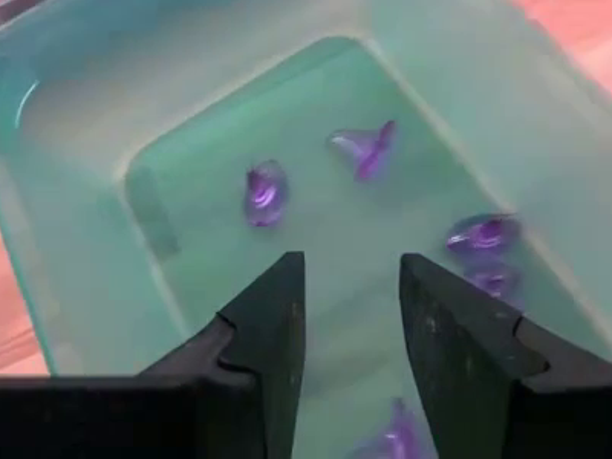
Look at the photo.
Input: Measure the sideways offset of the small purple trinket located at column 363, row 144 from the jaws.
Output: I'd say 1 centimeter to the right.
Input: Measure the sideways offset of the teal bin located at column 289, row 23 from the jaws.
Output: I'd say 2 centimeters to the left.
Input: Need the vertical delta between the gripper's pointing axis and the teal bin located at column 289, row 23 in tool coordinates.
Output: Should be 5 centimeters up.
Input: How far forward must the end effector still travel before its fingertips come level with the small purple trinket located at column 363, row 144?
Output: 7 centimeters in the pointing direction.
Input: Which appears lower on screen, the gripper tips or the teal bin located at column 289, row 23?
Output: The gripper tips are lower in the shot.
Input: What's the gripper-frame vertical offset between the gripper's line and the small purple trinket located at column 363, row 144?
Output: 1 centimeter up.
